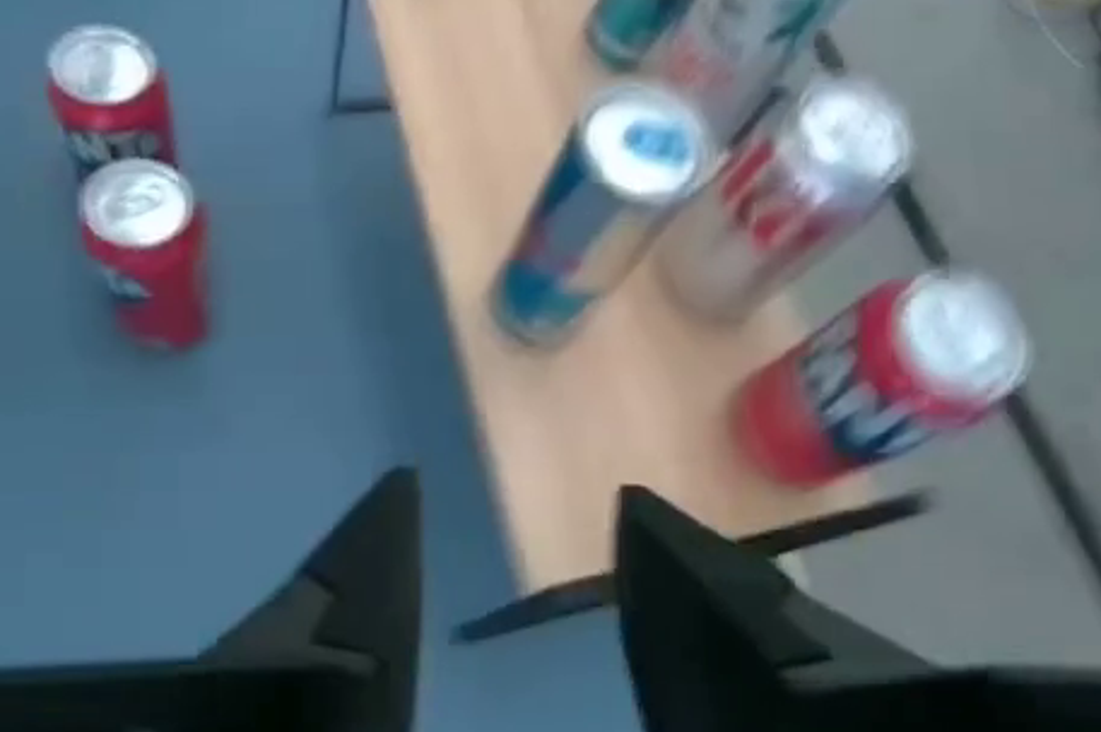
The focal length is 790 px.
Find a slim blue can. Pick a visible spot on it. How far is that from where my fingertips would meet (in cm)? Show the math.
Where the fingertips would meet: at (531, 524), depth ≈ 10.9 cm
Slim blue can: at (637, 160), depth ≈ 28.3 cm
Forward = object depth - fingertip depth = 28.3 - 10.9 = 17.4 cm
Right of the fingertips ≈ 5.5 cm
Down from the fingertips ≈ -10.2 cm
Total distance = √(forward² + right² + down²) = √(17.4² + 5.5² + (-10.2)²) = 20.9 cm
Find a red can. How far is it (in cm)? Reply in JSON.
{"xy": [899, 374], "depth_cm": 29.3}
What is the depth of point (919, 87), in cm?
190.6
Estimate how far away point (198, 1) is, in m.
0.617
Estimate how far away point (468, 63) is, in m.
0.453
